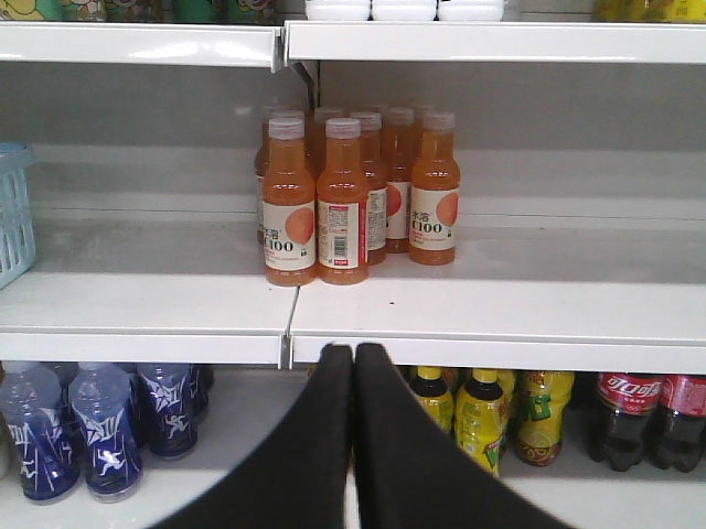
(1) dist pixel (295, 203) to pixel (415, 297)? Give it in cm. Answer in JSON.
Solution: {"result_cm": 17.9}
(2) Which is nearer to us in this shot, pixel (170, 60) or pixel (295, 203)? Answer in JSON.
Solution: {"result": "pixel (170, 60)"}
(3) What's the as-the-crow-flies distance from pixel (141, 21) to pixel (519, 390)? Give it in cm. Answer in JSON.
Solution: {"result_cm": 68.7}
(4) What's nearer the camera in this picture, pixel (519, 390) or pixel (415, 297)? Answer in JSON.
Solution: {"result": "pixel (415, 297)"}
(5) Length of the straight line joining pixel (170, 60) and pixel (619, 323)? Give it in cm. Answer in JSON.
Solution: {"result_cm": 52.0}
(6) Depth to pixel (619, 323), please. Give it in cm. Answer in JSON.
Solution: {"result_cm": 59.4}
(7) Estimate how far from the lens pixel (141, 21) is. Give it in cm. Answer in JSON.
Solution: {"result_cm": 65.5}
